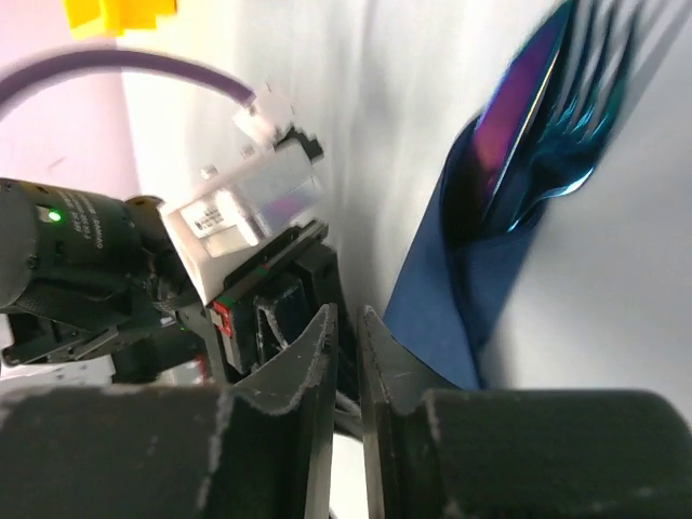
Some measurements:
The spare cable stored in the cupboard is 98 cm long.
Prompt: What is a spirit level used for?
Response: A spirit level is used to check whether a surface is level or upright.

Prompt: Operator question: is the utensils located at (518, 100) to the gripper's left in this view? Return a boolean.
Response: false

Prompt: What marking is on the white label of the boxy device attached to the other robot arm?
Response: A small black square code

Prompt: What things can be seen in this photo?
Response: A fork and a knife in a dark blue napkin, black gripper fingers, another robot arm with a purple cable, and a yellow object on a pale surface.

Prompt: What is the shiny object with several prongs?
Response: It is a fork.

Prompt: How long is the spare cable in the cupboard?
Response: The spare cable is 98 cm long.

